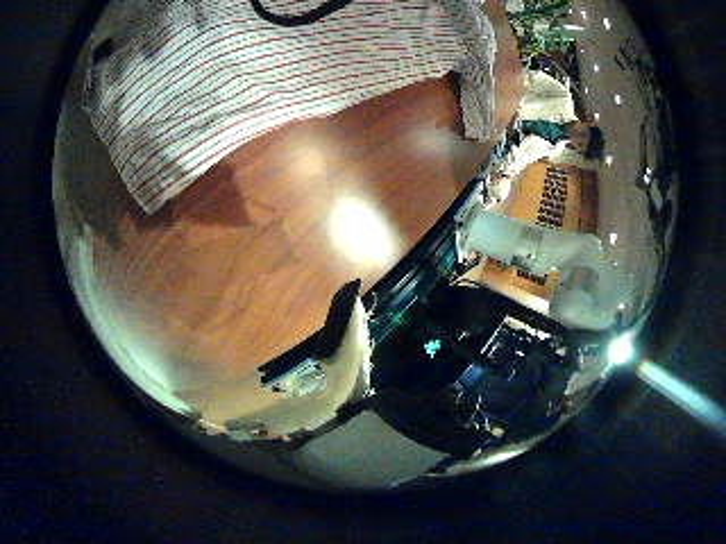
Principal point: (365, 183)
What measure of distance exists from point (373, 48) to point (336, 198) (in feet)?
0.290

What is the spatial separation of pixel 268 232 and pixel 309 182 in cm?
3.4

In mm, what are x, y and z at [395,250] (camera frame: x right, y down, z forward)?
(26, 57, 140)

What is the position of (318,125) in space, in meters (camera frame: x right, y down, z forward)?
(-0.024, -0.030, 0.085)

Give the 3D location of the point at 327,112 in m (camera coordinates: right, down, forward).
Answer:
(-0.018, -0.035, 0.079)

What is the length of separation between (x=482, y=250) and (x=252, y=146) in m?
0.415

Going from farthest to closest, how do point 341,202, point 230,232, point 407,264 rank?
point 407,264 → point 341,202 → point 230,232

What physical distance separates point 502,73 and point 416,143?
320mm

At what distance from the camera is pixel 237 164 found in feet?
0.218

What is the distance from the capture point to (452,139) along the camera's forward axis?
0.158 m

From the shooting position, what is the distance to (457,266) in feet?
1.210

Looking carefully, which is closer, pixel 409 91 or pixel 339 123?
pixel 339 123

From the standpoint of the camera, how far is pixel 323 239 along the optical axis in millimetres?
99

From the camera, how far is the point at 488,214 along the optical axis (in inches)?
12.63

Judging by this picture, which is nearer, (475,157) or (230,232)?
(230,232)

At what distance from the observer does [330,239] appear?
102mm

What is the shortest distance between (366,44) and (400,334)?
475 millimetres

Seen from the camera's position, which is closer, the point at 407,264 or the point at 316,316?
the point at 316,316

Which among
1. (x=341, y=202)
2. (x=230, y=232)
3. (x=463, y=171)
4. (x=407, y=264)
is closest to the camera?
(x=230, y=232)

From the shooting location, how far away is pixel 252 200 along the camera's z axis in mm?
73

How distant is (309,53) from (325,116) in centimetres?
3.3

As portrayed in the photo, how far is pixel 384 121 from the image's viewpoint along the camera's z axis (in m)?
0.107

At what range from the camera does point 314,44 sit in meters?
0.063
